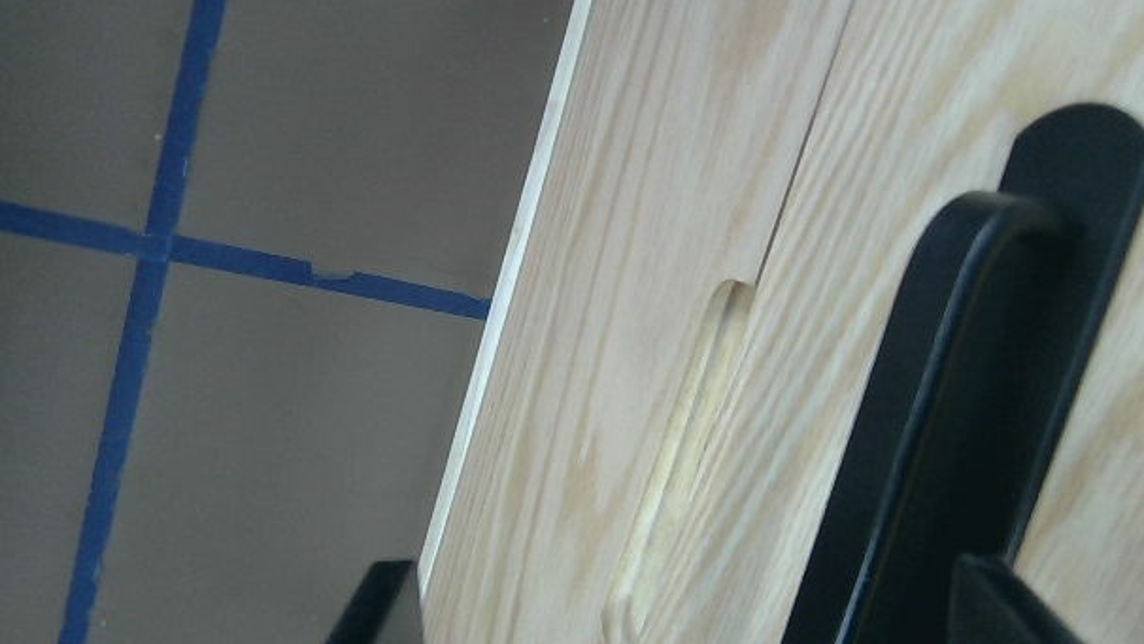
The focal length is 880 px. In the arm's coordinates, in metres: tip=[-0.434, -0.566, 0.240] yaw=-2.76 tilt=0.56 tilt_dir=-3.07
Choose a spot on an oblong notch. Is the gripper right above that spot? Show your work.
Oblong notch: pixel (682, 469)
Where the gripper would land: (353, 283)
Offset right in the picture ≈ 0.050 m
Offset up in the picture ≈ -0.025 m
Picture right, in the arm's axes = (cos(yaw), sin(yaw)) = (cos(-2.76), sin(-2.76)) = (-0.928, -0.372)
Picture up, in the arm's axes = (-sin(yaw), cos(yaw)) = (0.372, -0.928)
Move = offset right × picture right + offset up × picture up = 0.050 × (-0.928, -0.372) + (-0.025) × (0.372, -0.928) = (-0.056, 0.005) m
New position = tip + move = (-0.434, -0.566) + (-0.056, 0.005) = (-0.490, -0.561) m
Length of the move = √((-0.056)² + 0.005²) = 0.056 m
Lined up (within 0.02 m)? 0.056 ≥ 0.02, so no
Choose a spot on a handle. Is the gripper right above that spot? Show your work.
Handle: pixel (907, 524)
Where the gripper would land: (353, 283)
Offset right in the picture ≈ 0.031 m
Offset up in the picture ≈ 0.013 m (as if seen from straight overhead; perspective puts the point's pixel below the landing spot)
Picture right, in the arm's axes = (cos(yaw), sin(yaw)) = (cos(-2.76), sin(-2.76)) = (-0.928, -0.372)
Picture up, in the arm's axes = (-sin(yaw), cos(yaw)) = (0.372, -0.928)
Move = offset right × picture right + offset up × picture up = 0.031 × (-0.928, -0.372) + 0.013 × (0.372, -0.928) = (-0.024, -0.024) m
New position = tip + move = (-0.434, -0.566) + (-0.024, -0.024) = (-0.458, -0.590) m
Length of the move = √((-0.024)² + (-0.024)²) = 0.034 m
Lined up (within 0.02 m)? 0.034 ≥ 0.02, so no
